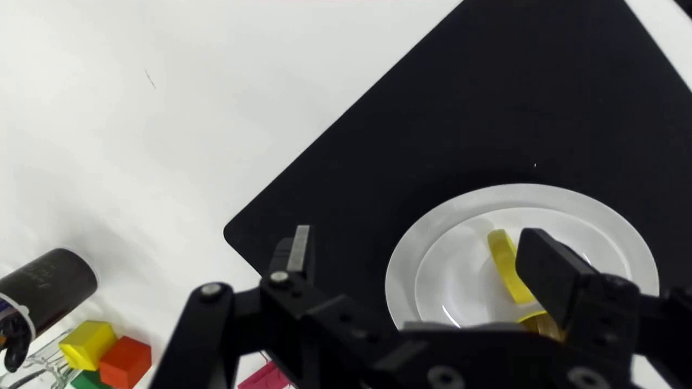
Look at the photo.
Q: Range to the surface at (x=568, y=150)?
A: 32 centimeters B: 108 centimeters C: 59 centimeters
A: A
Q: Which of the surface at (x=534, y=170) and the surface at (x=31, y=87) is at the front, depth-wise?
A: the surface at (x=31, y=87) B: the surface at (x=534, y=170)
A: B
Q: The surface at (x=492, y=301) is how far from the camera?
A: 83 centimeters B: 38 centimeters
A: B
